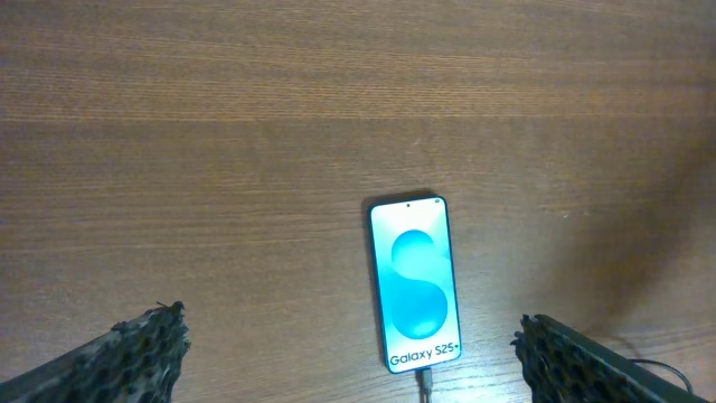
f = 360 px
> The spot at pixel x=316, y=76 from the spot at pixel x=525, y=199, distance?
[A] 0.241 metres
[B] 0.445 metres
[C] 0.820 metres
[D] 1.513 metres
A
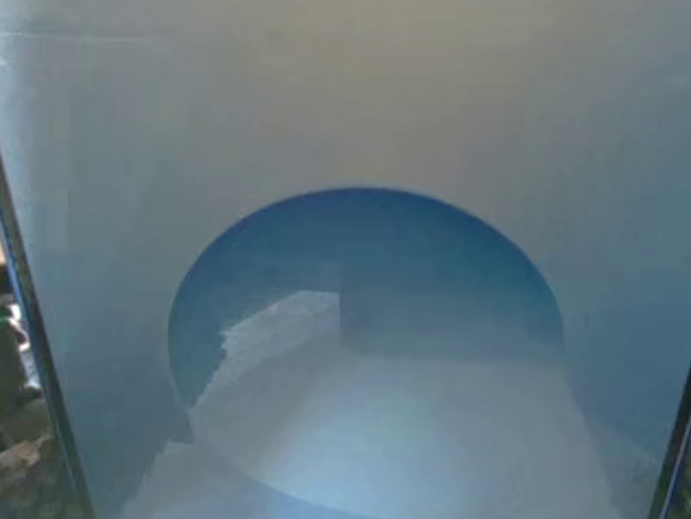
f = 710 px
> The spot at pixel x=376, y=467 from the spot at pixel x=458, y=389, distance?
0.014 metres
